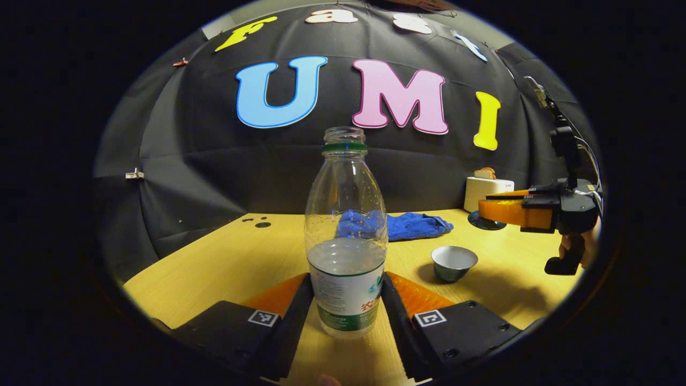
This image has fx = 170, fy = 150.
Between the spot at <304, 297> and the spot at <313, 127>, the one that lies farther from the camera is the spot at <313, 127>.
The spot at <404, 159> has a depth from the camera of 54.4 cm.
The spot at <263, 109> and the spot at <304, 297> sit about 55.6 cm from each other.
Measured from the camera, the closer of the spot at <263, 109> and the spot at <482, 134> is the spot at <263, 109>.
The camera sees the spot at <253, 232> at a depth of 44.3 cm.
